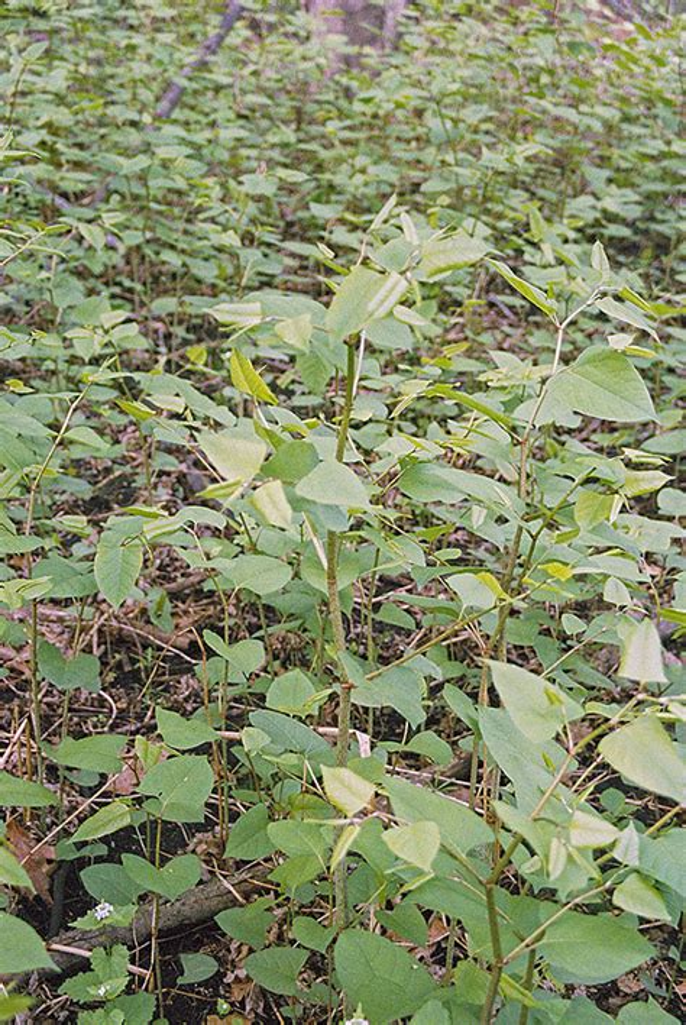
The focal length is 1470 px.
Input: Measure the broad green leaf near [458, 487] for me, longest side. [m]
Output: 0.12 metres
Input: Please report the distance between the lens and the broad green leaf near [458, 487]. [m]
Output: 1.38 metres
Input: Say how far the fallen stick near [139, 928] is from the broad green leaf near [458, 487]. [m]
Output: 0.65 metres
Input: the fallen stick near [139, 928] broader than 0.08 metres
Output: no
